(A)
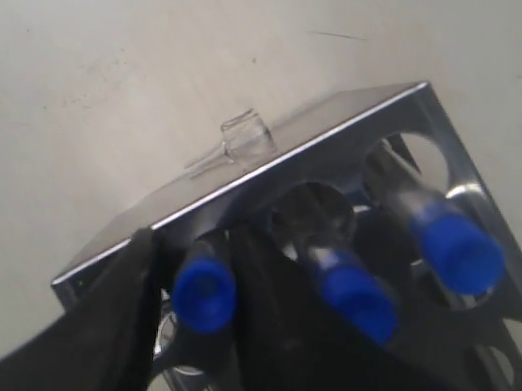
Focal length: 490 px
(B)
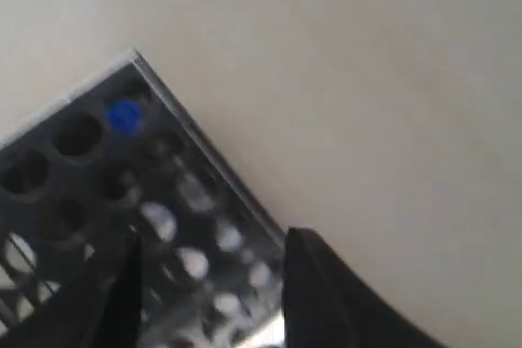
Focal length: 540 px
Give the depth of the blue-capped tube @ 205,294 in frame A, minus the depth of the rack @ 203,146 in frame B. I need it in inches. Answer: -5.5 inches
